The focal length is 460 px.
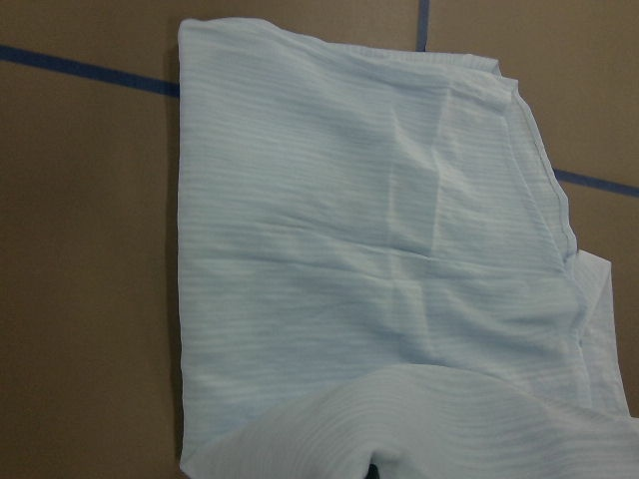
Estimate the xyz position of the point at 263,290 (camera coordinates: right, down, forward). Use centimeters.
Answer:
(-4.0, 3.4, 32.7)

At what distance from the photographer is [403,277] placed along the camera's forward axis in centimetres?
36.7

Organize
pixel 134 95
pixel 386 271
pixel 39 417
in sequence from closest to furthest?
pixel 39 417 → pixel 134 95 → pixel 386 271

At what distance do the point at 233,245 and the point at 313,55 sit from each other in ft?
0.53

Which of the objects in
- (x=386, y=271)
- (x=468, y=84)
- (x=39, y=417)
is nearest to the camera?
(x=39, y=417)

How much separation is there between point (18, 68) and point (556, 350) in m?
0.47

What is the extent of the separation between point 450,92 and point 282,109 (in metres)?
0.15

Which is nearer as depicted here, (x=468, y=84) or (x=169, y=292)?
(x=169, y=292)

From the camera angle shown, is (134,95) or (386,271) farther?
(386,271)

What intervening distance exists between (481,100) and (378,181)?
129mm

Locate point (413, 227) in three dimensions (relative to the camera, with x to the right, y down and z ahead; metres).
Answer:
(0.075, -0.012, 0.371)

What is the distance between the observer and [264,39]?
1.144 ft

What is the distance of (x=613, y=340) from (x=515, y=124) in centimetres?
22.0

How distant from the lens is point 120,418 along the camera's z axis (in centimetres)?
30.2

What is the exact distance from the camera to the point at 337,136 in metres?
0.36

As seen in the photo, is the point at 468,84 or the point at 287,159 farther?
the point at 468,84

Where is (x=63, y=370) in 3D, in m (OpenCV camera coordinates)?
(-0.163, 0.082, 0.295)

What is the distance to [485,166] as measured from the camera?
0.40 m

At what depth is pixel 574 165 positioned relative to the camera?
435 mm

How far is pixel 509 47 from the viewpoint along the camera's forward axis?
1.391 feet

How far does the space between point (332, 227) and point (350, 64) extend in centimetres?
13.3

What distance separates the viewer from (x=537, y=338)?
0.40 meters

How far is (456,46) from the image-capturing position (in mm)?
407
